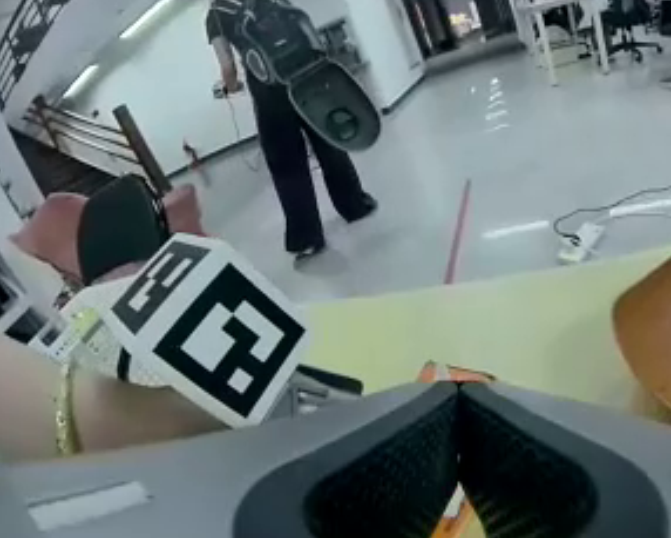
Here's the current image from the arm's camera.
<question>how much deeper in the frame is point x=395, y=144 than point x=625, y=113
A rough figure will do. Tell me briefly.</question>
<answer>Something like 1.4 m.</answer>
<question>Please tell me whether point x=514, y=243 or point x=317, y=179 is farther from the camera. Tell me briefly.</question>
<answer>Farther: point x=317, y=179</answer>
<question>Point x=625, y=113 is how far from point x=514, y=243? A rough figure will do. Tell me briefly.</question>
<answer>Approximately 1.3 m.</answer>
<question>Is point x=233, y=355 more than 0.4 m from where the picture was taken? Yes or no?</question>
<answer>No</answer>
<question>Could you check which is nearer to the camera, point x=437, y=273 or point x=320, y=193? Answer in a sentence.</question>
<answer>That would be point x=437, y=273.</answer>
